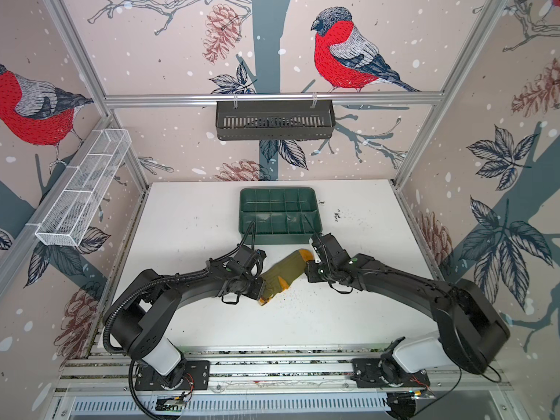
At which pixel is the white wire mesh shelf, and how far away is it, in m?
(80, 187), 0.787 m
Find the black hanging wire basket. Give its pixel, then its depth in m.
(236, 120), 0.952 m
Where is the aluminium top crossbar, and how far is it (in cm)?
(112, 100), 93.8 cm
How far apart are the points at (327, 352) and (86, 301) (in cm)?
77.8
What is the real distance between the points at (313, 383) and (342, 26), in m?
1.037
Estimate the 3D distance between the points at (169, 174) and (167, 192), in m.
0.083
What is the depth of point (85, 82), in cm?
86.9
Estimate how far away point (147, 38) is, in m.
0.830
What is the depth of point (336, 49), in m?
0.854
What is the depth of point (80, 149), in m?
0.838
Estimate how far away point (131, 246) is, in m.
1.023
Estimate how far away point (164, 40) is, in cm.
82.4
